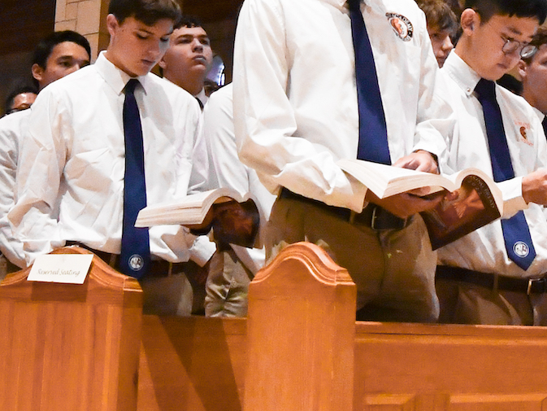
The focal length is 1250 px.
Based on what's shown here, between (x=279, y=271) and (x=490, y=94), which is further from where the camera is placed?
(x=490, y=94)

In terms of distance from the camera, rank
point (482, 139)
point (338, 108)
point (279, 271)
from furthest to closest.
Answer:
point (482, 139) → point (338, 108) → point (279, 271)

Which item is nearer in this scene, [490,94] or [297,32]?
[297,32]

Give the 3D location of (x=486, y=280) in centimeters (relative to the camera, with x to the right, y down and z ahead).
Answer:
(49, 17, 287)

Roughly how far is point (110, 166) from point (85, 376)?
1.01 m

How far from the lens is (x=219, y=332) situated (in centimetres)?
254

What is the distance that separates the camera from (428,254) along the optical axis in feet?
7.80

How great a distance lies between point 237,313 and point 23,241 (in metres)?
0.82

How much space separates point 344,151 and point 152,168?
1.04 metres

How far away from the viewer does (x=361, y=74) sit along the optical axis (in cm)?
246

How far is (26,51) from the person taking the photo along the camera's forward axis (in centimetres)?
1614

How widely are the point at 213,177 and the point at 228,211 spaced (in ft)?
2.88

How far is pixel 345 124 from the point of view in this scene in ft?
7.92

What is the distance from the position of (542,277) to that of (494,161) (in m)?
0.32

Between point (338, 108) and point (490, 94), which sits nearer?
point (338, 108)

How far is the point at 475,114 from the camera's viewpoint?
3.02 metres

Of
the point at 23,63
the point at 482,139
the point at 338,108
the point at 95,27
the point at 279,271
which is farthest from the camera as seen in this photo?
the point at 23,63

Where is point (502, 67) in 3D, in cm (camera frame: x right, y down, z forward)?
(55, -33, 298)

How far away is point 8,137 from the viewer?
4273 millimetres

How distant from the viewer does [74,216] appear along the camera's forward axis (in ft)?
10.7

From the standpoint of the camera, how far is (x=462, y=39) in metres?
3.10

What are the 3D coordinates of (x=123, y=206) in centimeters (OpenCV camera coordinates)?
(-38, 0, 321)

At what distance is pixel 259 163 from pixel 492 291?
80cm
